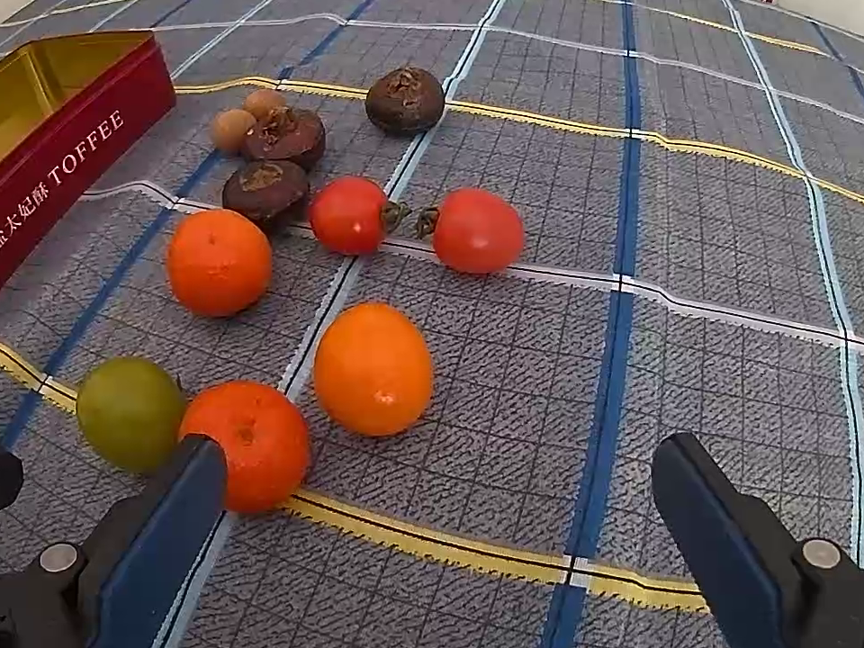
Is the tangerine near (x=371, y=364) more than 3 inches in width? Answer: No.
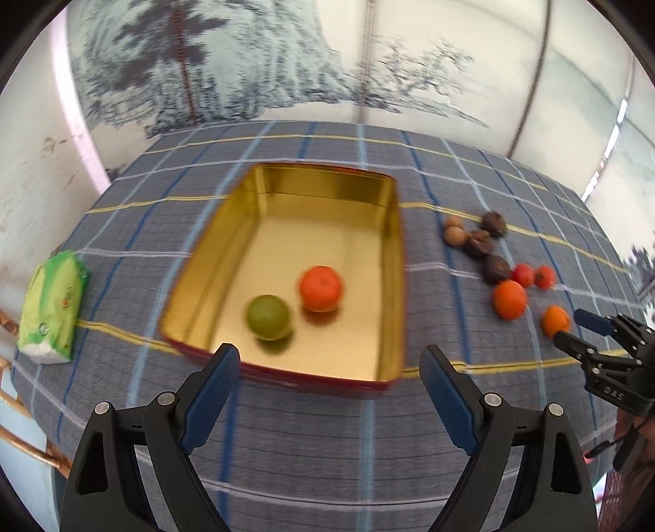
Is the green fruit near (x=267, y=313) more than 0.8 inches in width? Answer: Yes.
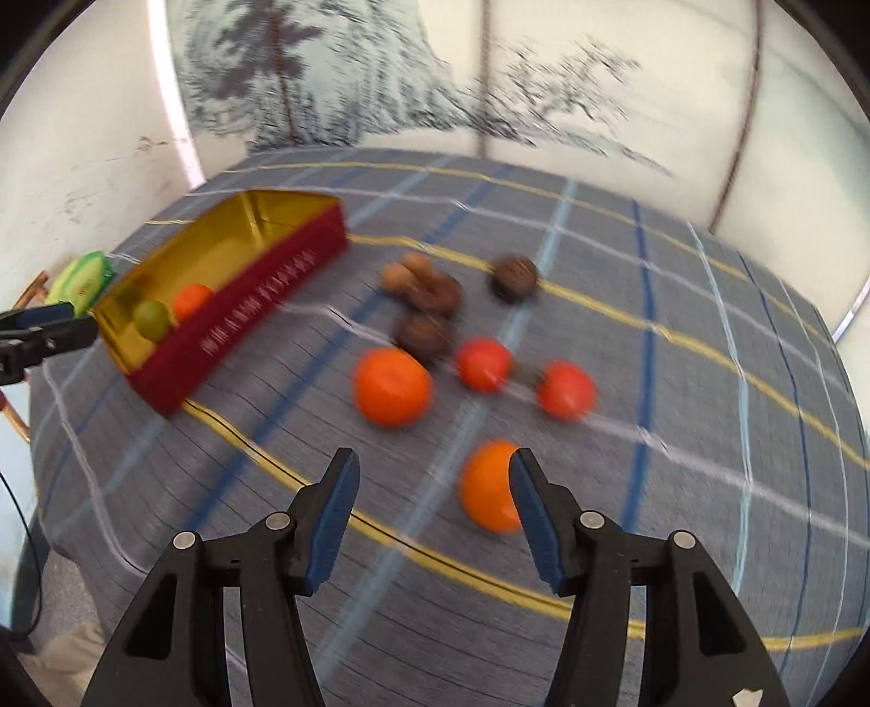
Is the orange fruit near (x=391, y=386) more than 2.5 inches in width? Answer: No.
